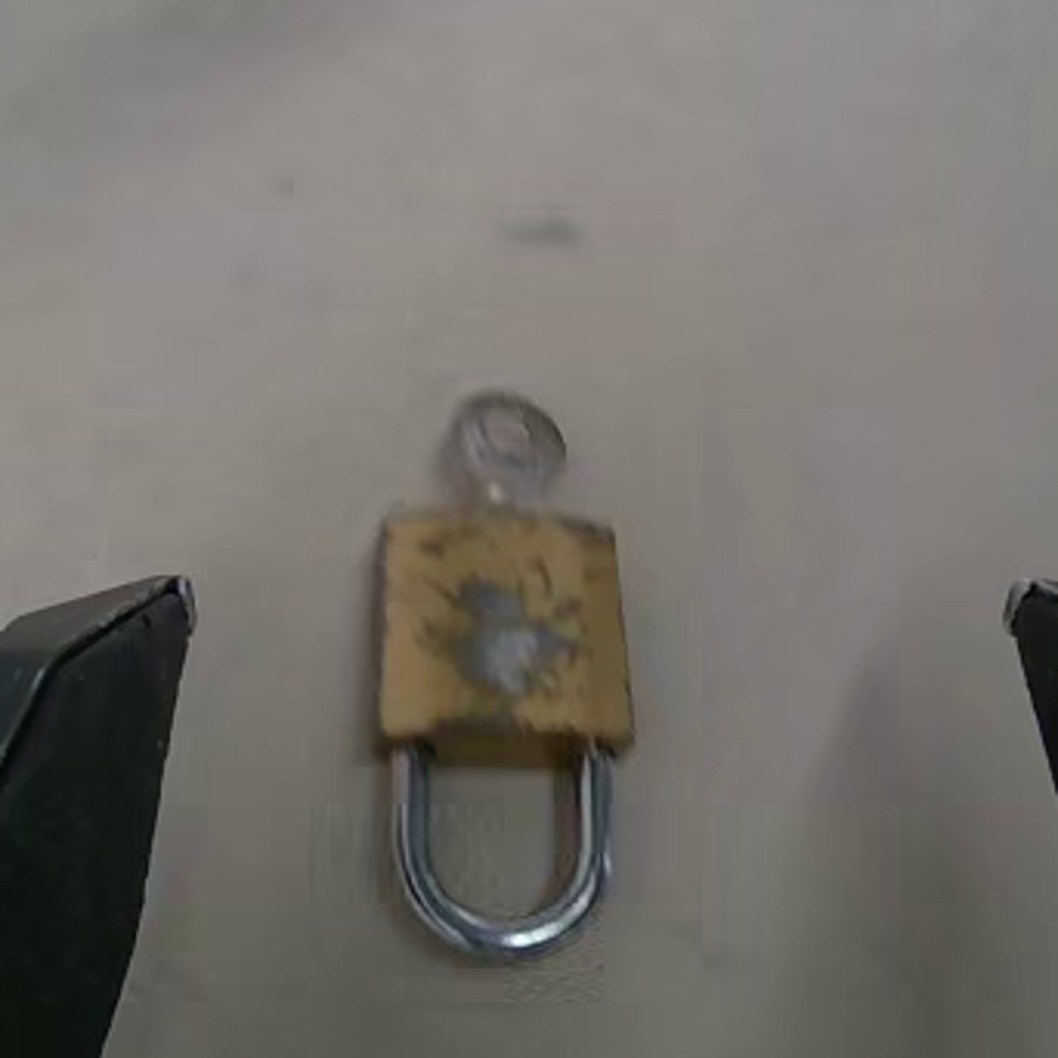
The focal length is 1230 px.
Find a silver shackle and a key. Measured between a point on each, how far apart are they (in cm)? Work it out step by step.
Silver shackle: pixel (499, 858), depth ≈ 11.4 cm
Key: pixel (505, 443), depth ≈ 13.9 cm
Difference across the image ≈ 4.1 cm
Depth difference = 13.9 - 11.4 = 2.5 cm
Distance = sqrt(difference across the image^2 + depth difference^2) = sqrt(4.1^2 + 2.5^2) = 4.8 cm
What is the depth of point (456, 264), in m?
0.154
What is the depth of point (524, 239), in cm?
15.8
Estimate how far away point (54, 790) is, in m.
0.073
